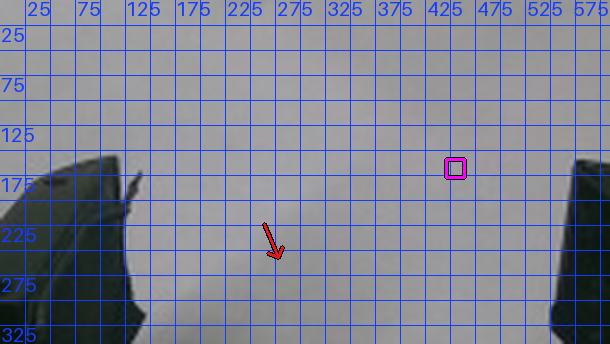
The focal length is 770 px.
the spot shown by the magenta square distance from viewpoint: 17.3 cm
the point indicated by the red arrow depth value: 14.8 cm
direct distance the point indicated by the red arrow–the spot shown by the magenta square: 4.9 cm
